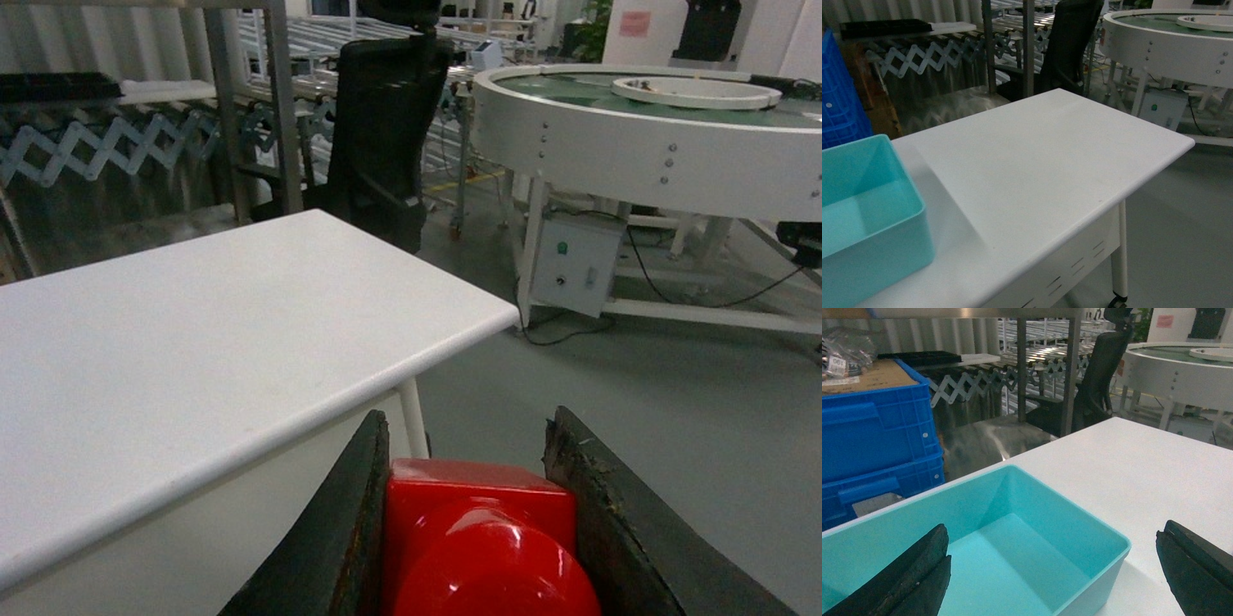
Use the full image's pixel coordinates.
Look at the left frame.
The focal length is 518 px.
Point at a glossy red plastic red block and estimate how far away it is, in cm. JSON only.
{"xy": [482, 540], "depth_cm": 6.9}
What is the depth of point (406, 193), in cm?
166.6
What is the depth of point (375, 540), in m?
0.075
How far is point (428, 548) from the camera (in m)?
0.071
